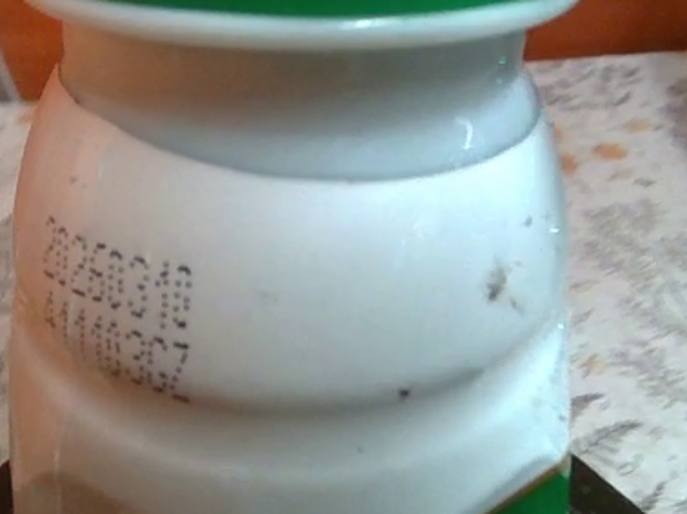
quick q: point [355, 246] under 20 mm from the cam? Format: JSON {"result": false}
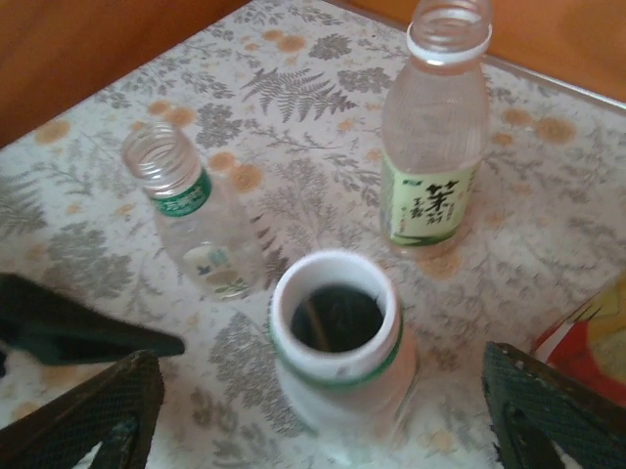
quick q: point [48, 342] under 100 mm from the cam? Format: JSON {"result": false}
